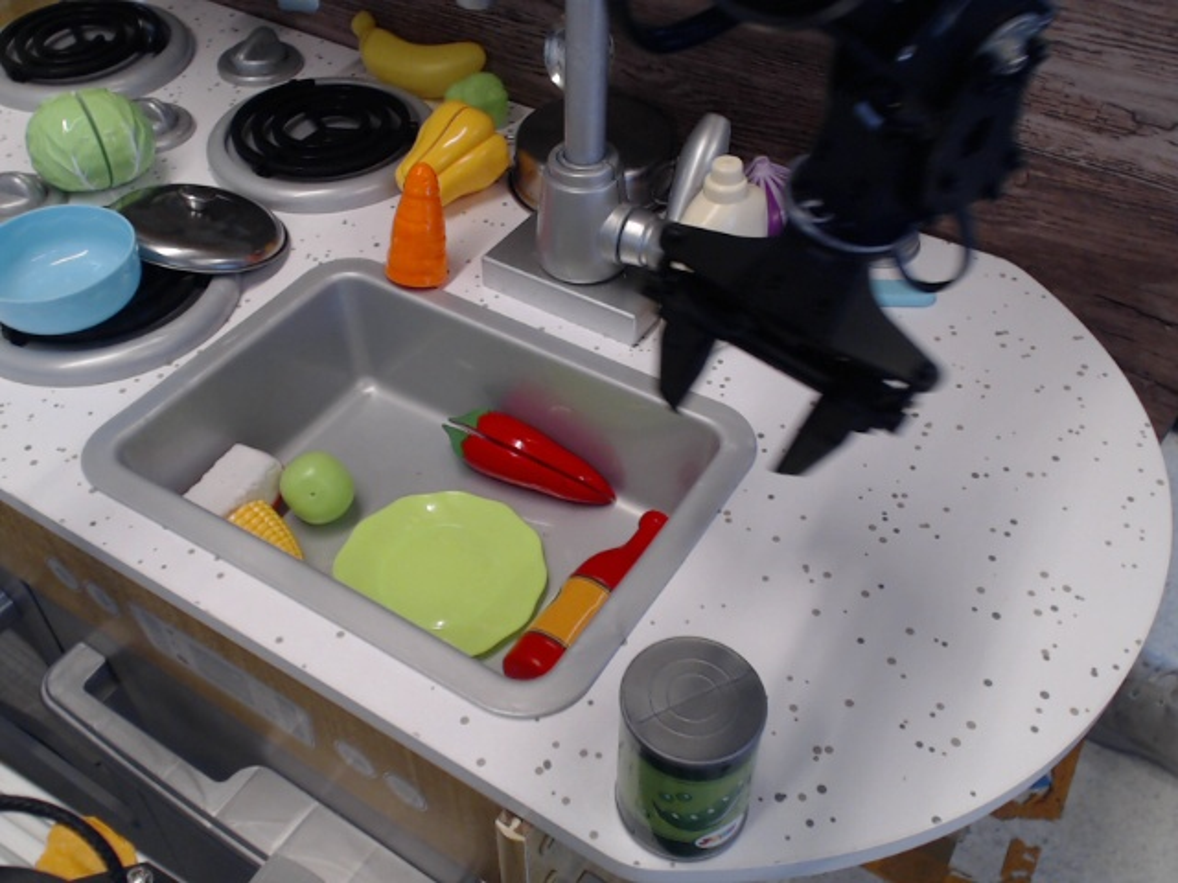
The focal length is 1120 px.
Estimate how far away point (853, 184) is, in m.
0.309
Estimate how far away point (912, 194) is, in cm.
30.0
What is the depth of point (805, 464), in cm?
40.0
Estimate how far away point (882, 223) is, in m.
0.323
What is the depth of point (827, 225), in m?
0.324
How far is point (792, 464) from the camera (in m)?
0.404
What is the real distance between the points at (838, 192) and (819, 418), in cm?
8.9
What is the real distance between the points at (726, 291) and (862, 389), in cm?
5.5
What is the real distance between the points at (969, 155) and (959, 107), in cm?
2.6
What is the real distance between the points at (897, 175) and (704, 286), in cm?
8.9
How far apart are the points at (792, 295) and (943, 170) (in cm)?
6.6
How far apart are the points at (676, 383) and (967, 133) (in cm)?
14.6
